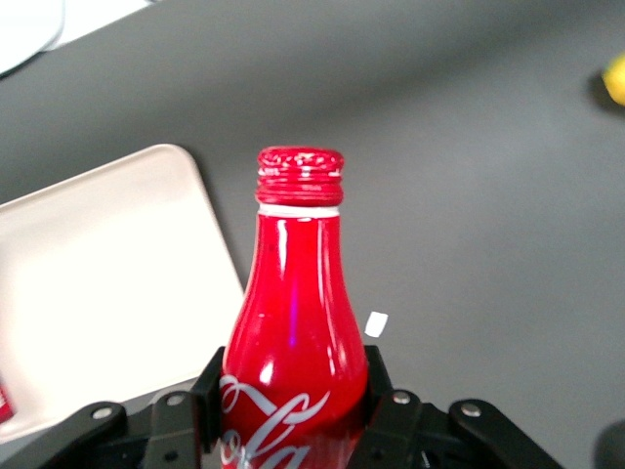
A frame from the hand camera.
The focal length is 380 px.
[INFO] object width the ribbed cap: 1.7 cm.
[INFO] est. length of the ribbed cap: 2.5 cm.
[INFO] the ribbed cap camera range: 10.8 cm.
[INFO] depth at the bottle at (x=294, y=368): 10.6 cm.
